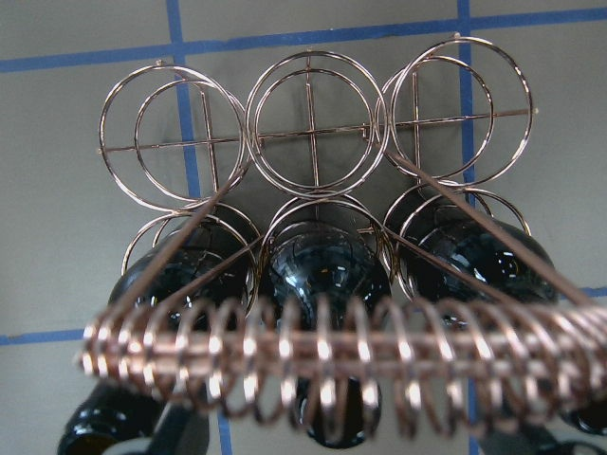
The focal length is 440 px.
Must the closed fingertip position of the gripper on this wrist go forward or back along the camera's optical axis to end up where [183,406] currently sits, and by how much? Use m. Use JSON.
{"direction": "back", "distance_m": 0.032}

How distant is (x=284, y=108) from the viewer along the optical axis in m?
0.371

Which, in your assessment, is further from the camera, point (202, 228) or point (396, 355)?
point (202, 228)

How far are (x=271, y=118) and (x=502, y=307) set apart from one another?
26.9 centimetres

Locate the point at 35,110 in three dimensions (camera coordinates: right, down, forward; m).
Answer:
(-0.228, -0.099, 0.371)

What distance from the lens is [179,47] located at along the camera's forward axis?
36.2 centimetres

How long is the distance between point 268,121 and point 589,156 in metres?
0.277

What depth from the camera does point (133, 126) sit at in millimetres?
374

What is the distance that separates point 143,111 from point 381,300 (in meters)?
0.257

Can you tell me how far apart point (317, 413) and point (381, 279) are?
79mm

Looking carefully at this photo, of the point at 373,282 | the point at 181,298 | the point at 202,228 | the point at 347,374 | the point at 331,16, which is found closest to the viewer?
the point at 347,374

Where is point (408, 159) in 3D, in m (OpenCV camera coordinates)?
(0.087, -0.058, 0.374)

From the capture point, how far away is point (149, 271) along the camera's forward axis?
21.3cm

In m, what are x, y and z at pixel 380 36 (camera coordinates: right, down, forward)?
(0.062, -0.157, 0.361)

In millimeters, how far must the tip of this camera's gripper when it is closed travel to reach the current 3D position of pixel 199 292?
93

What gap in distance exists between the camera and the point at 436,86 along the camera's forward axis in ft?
1.211

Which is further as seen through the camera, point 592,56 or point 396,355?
point 592,56

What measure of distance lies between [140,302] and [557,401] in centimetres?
17.4

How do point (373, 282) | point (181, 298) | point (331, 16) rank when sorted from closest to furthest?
point (181, 298) → point (373, 282) → point (331, 16)

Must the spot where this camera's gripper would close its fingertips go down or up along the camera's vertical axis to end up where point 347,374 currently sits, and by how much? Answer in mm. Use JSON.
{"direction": "up", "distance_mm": 18}

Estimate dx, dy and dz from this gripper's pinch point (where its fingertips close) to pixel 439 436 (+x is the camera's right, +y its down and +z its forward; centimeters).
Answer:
(11.7, 14.4, 26.3)

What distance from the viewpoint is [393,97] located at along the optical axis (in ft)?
1.160

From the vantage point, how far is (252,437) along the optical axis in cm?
42.2

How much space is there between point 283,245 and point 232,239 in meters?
0.045

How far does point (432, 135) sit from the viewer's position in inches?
14.79

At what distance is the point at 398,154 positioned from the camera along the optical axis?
374 millimetres

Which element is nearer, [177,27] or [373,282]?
[373,282]
